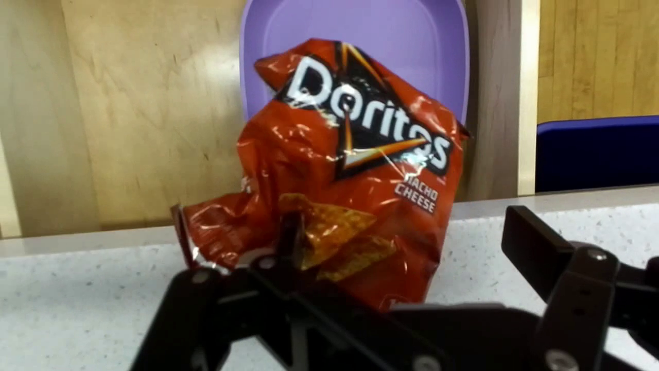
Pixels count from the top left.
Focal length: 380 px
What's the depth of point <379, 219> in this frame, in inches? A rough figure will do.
6
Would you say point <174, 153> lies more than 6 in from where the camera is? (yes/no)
Yes.
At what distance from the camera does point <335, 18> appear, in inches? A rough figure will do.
13
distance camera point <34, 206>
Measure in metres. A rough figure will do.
0.27
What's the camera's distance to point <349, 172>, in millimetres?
159
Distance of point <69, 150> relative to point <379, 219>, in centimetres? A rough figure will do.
29
